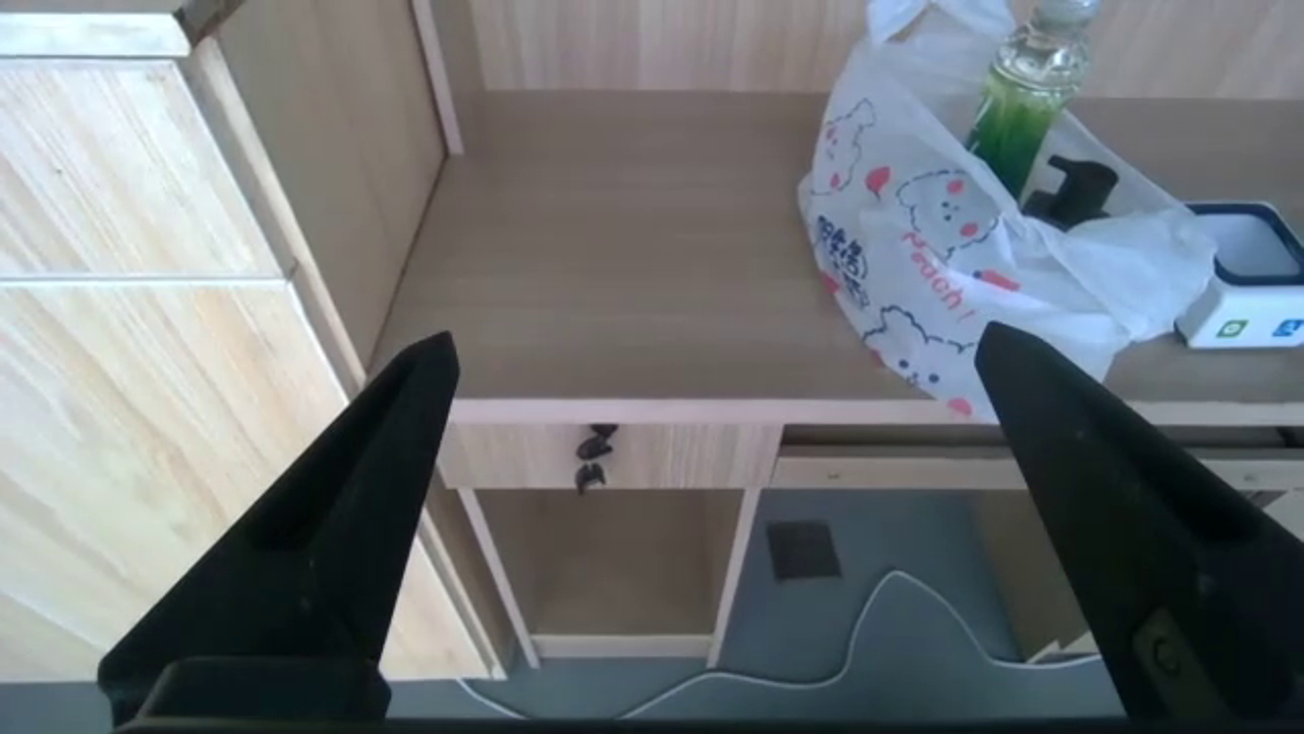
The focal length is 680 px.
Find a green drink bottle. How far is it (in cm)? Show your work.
Pixel: (1044, 58)
Endpoints: (993, 64), (1065, 103)
Span in the image = sqrt((1065 - 993)^2 + (103 - 64)^2) = 82 px
Real span: about 5.9 cm
Distance = focal length * real span / span in the image = 680 * 5.9 / 82 = 48.9 cm
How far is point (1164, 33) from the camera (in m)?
0.70
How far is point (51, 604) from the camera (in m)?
0.81
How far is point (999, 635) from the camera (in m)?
1.07
